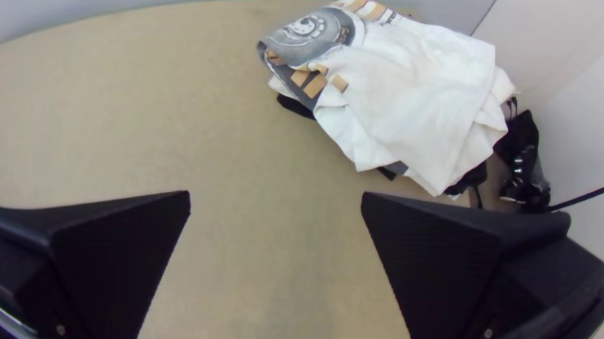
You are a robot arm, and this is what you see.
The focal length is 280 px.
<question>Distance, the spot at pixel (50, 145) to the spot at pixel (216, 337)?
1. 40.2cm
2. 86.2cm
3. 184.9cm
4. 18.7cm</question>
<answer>1.</answer>
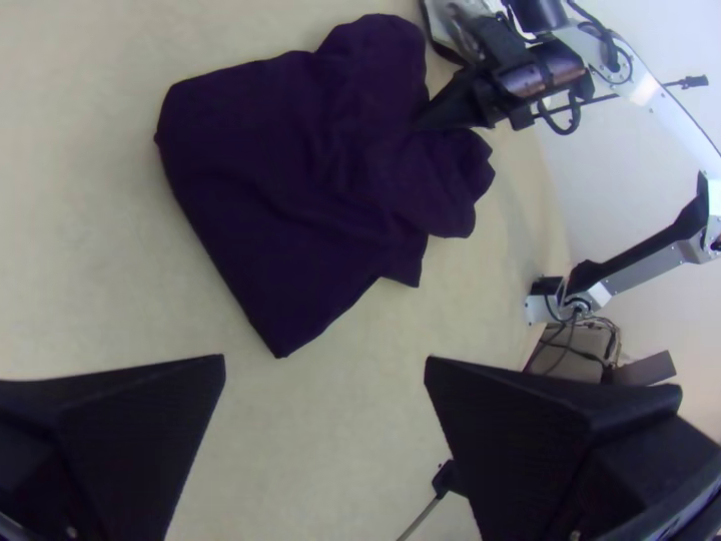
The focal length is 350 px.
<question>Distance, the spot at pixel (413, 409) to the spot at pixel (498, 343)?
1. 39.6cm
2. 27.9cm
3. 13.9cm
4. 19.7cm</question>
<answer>4.</answer>
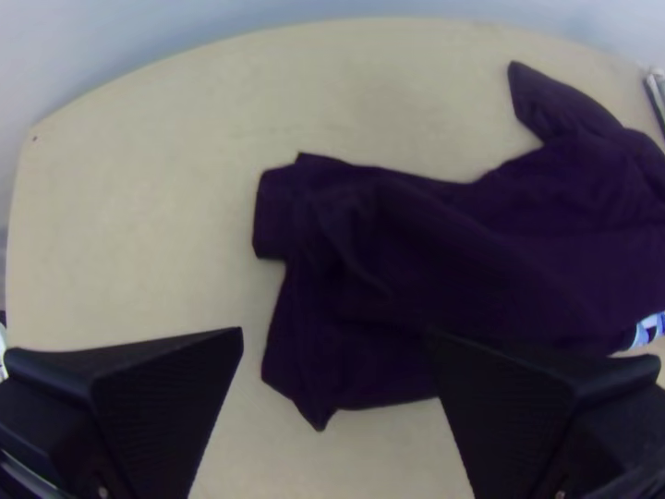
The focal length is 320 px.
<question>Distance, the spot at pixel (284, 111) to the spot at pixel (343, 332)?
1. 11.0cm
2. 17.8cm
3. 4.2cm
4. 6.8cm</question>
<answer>2.</answer>
